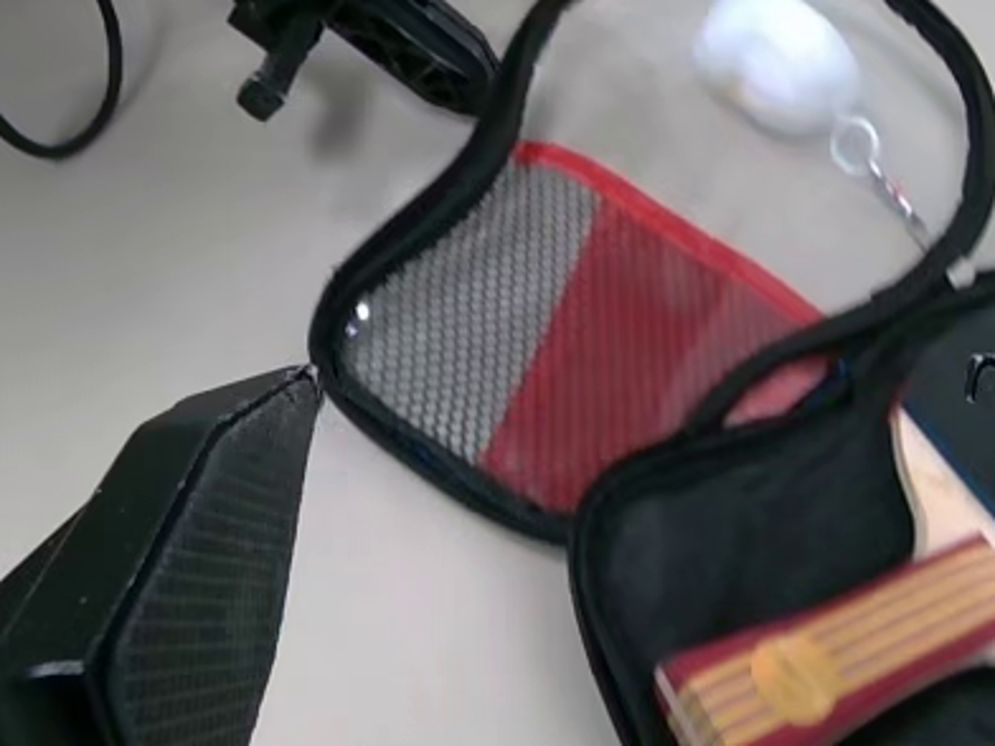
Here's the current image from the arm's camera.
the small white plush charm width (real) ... 4.9cm
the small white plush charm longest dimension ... 7.0cm
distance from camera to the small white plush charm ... 37.4cm
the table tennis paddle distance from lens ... 21.0cm
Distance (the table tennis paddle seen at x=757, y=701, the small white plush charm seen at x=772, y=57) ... 24.5cm
